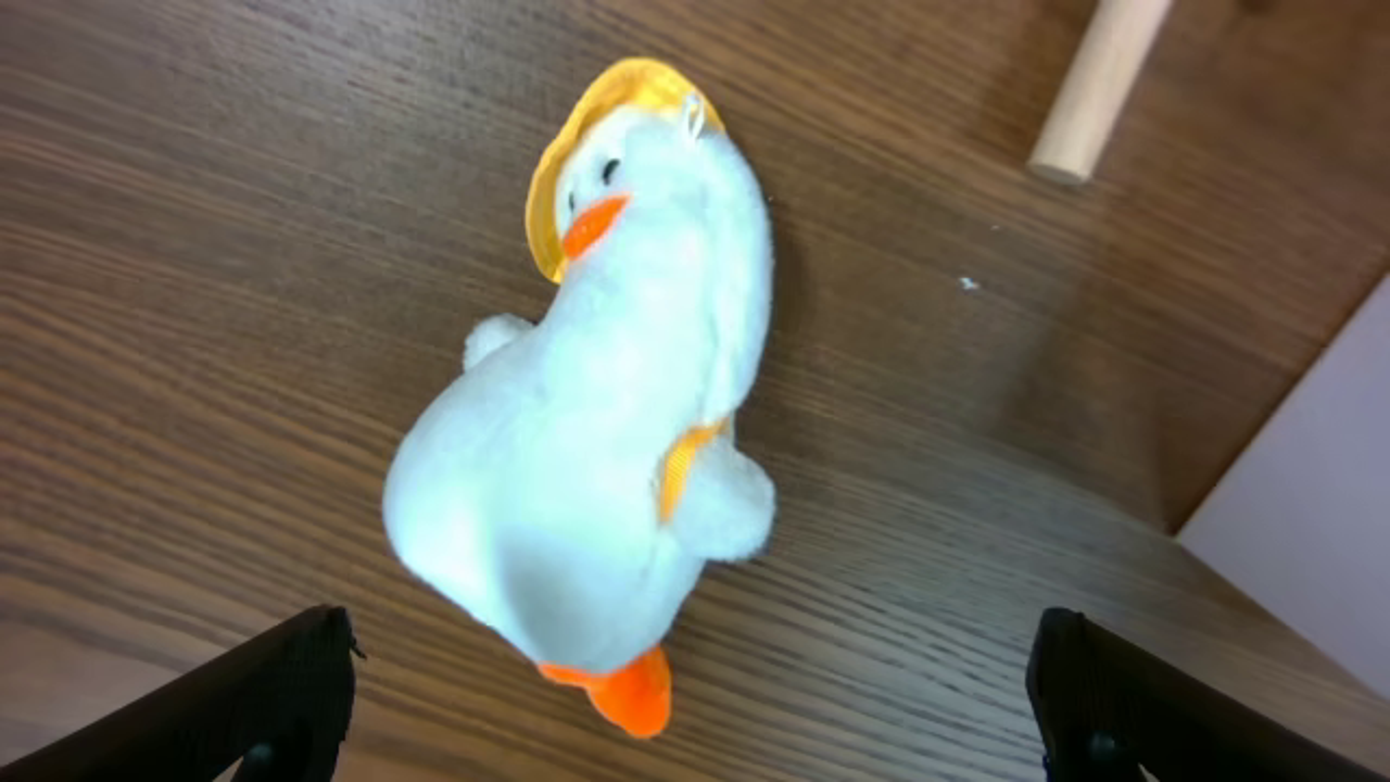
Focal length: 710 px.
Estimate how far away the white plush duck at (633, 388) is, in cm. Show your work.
Physical span ≈ 10.8 cm
Edges: (509, 642), (744, 164)
Span in the image = √((744 - 509)² + (642 - 164)²) = 533 px
Depth = focal length · physical span / span in the image = 710 · 10.8 / 533 = 14.4 cm
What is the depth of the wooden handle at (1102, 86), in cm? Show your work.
Physical span ≈ 1.4 cm
Edges: (1070, 72), (1123, 96)
Span in the image = √((1123 - 1070)² + (96 - 72)²) = 58 px
Depth = focal length · physical span / span in the image = 710 · 1.4 / 58 = 17.1 cm
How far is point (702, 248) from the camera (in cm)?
13.6
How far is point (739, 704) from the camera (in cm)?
24.5
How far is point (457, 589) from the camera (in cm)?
14.0
